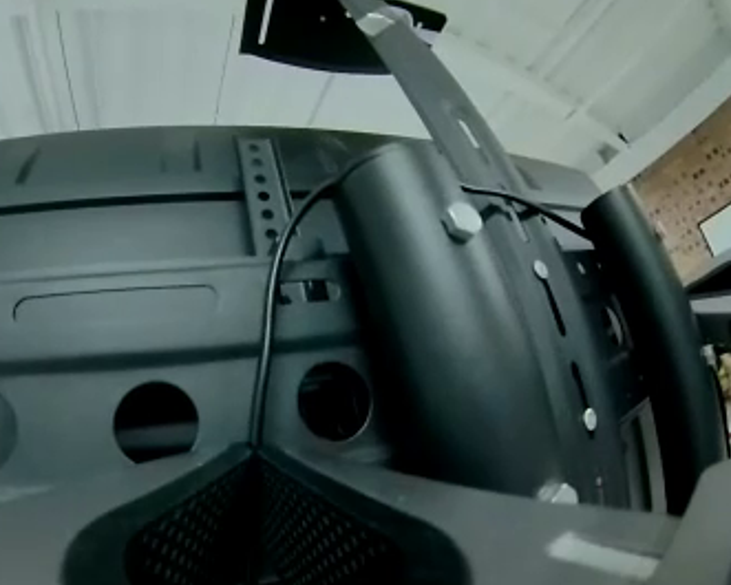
Can you tell how far the spot at pixel (509, 45) is from the camera?
(1) 246.8 cm (2) 170.2 cm
Answer:
2
the depth at the spot at pixel (204, 387)?
(1) 5.2 cm (2) 10.4 cm
Answer:
2
So how far is the spot at pixel (509, 45) from the spot at pixel (65, 107)?
(1) 509.8 cm (2) 239.1 cm
Answer:
2
In terms of distance from the camera, does the spot at pixel (85, 259) exceed the spot at pixel (195, 115)?
(1) No (2) Yes
Answer:
1
depth check: the spot at pixel (5, 484) beyond the spot at pixel (65, 107)?
(1) No (2) Yes
Answer:
1
From the camera, how far is the spot at pixel (515, 243)?
(1) 20.4 cm (2) 12.4 cm (3) 7.6 cm (4) 4.6 cm
Answer:
1
I want to know how far the spot at pixel (85, 259) is from the spot at pixel (204, 387).
(1) 10.6 cm (2) 15.1 cm
Answer:
2
Say how far the spot at pixel (195, 115) is from the spot at pixel (5, 484).
(1) 296.9 cm (2) 477.4 cm (3) 184.7 cm (4) 114.9 cm
Answer:
3
